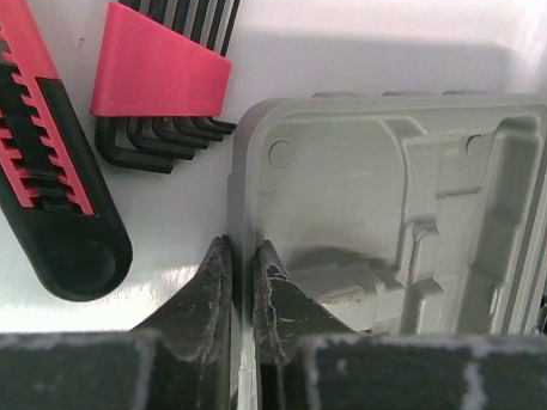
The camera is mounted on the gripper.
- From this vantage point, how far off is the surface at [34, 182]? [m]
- 0.108 meters
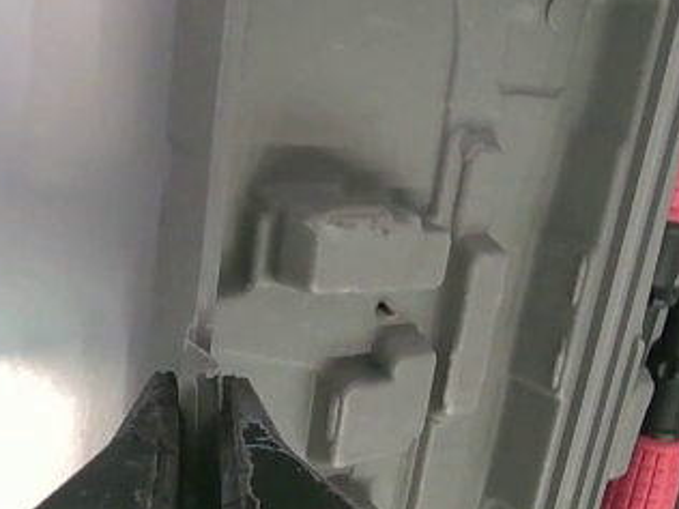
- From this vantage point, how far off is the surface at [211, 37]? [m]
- 0.133 meters
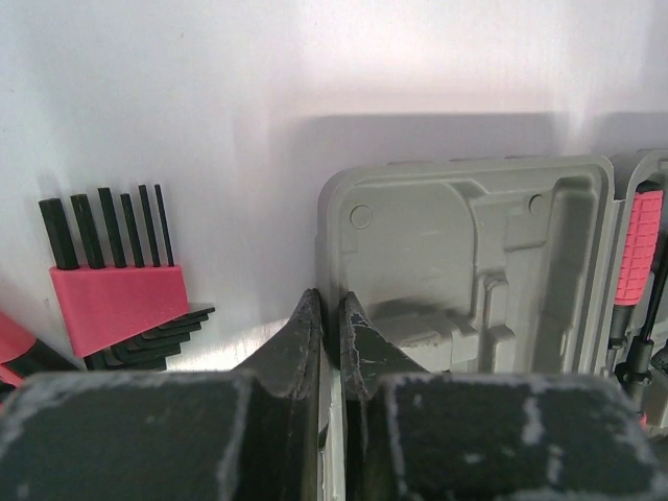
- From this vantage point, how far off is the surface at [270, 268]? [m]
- 0.144 meters
